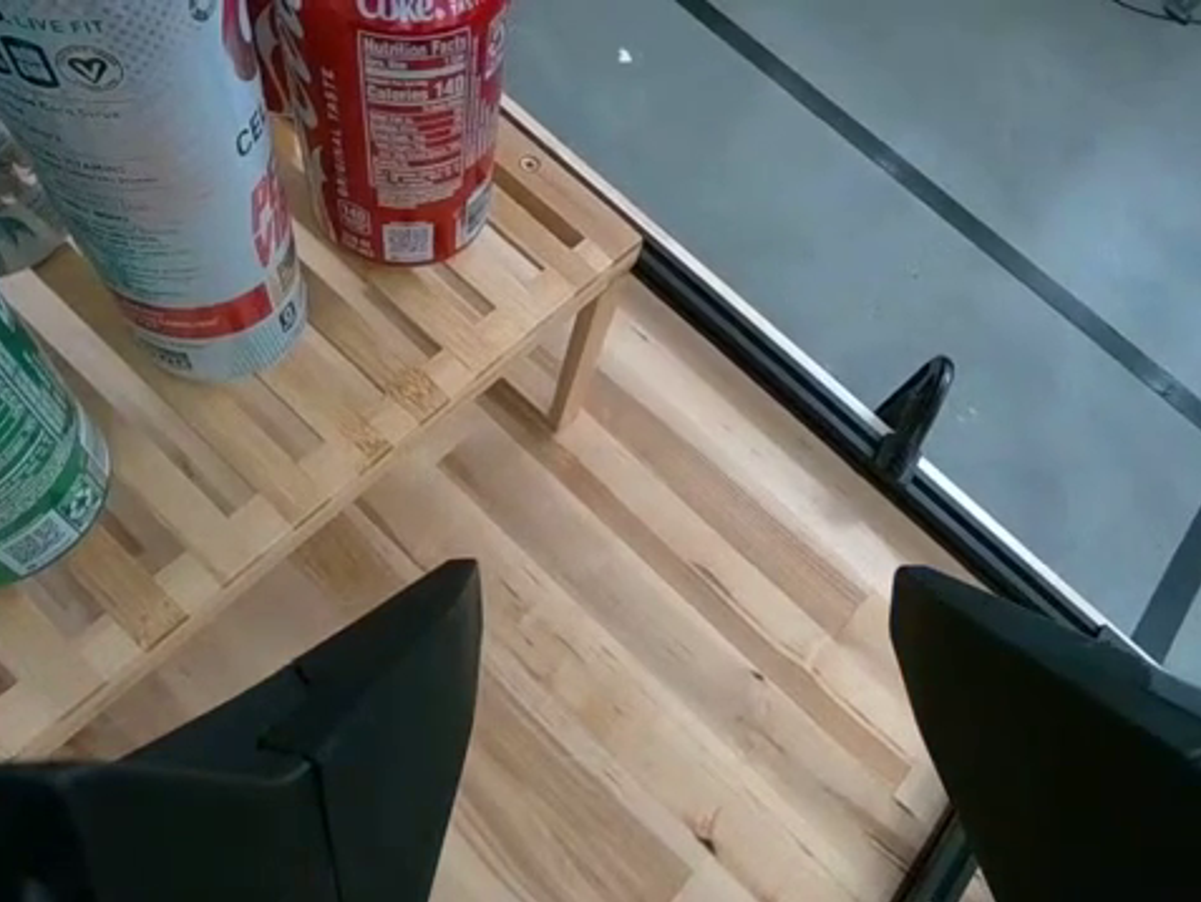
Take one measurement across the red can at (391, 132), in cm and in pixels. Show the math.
True span ≈ 6.0 cm
Endpoints: (300, 132), (494, 132)
Span in the image = 494 − 300 = 194 px
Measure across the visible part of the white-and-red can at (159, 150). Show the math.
True span ≈ 5.7 cm
Endpoints: (61, 207), (260, 93)
Span in the image = √((260 − 61)² + (207 − 93)²) = 229 px
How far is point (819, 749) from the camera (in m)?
0.441
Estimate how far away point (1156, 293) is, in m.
1.934
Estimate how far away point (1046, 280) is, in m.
1.866
